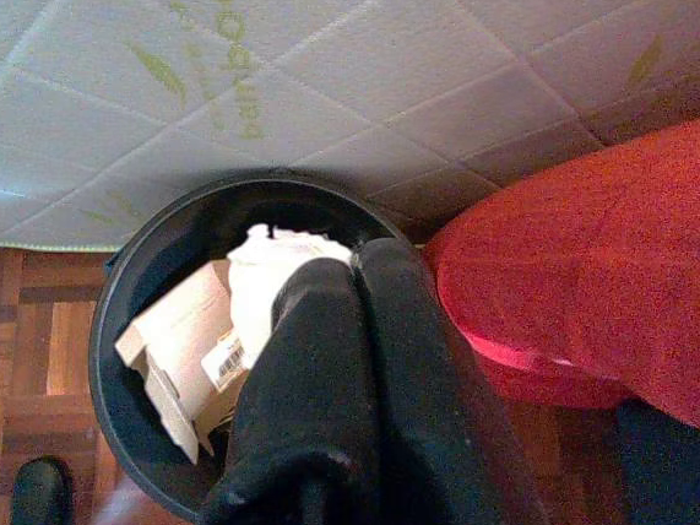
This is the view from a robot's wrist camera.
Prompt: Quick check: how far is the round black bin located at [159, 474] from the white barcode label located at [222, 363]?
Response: 14.1 cm

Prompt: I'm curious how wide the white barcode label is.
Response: 4.6 cm

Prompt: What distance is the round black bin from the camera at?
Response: 41.2 cm

